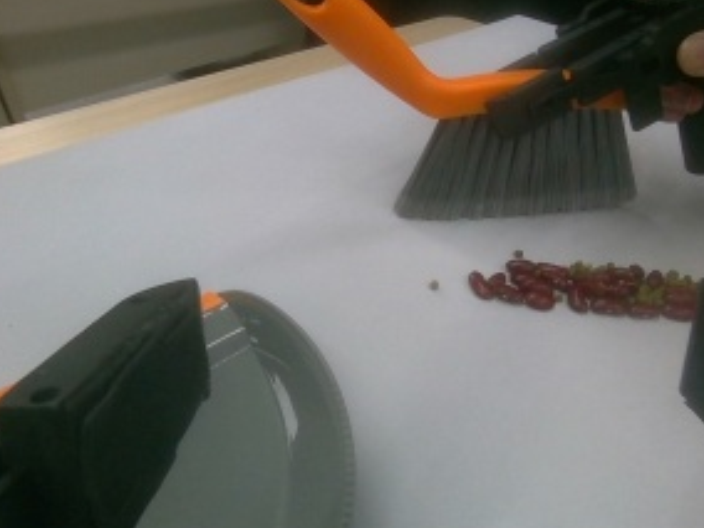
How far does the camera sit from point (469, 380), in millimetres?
216
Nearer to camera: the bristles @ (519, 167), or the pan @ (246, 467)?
pan
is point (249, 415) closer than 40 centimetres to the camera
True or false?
True
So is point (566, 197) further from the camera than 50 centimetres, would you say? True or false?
False
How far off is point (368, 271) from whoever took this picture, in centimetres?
26.9
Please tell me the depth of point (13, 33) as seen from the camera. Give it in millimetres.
1239
